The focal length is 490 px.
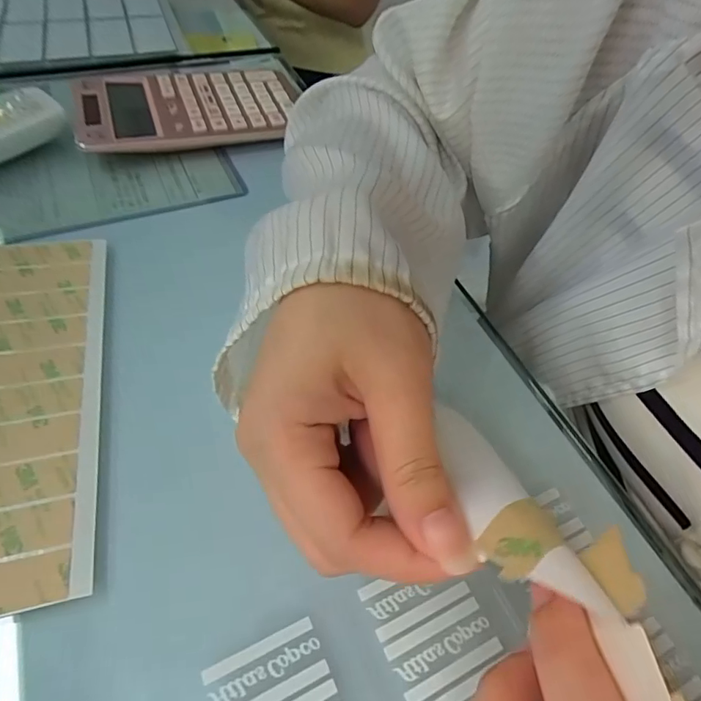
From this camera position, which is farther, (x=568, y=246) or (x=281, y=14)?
(x=281, y=14)

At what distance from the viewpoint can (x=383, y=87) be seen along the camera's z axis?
283mm

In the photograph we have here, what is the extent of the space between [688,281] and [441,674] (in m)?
0.175

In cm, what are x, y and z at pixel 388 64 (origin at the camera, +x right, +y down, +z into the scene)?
(2.2, -16.9, 28.6)

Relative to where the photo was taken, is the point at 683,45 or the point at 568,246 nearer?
the point at 683,45

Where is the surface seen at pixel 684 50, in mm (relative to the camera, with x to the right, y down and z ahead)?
(128, -115, 186)

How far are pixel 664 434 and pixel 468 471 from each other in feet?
0.396

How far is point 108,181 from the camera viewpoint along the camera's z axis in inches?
14.00

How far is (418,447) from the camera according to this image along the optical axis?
14.7cm

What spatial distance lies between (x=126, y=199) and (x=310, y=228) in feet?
0.774

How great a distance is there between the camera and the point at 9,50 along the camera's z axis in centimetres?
44.5

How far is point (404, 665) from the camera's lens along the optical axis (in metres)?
0.180

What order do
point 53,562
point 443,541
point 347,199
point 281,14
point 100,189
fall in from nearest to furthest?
1. point 443,541
2. point 347,199
3. point 53,562
4. point 100,189
5. point 281,14

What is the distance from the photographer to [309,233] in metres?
0.167

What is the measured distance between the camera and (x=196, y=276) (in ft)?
1.052

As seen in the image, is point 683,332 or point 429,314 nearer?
point 429,314

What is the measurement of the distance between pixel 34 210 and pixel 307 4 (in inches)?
23.27

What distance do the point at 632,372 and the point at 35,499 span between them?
27.6cm

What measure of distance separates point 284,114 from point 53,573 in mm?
353

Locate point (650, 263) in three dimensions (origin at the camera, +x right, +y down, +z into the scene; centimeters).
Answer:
(13.9, -4.0, 22.5)

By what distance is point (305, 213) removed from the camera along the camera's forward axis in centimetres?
17.3

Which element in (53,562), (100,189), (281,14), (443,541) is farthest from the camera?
(281,14)

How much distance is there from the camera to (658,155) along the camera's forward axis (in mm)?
210
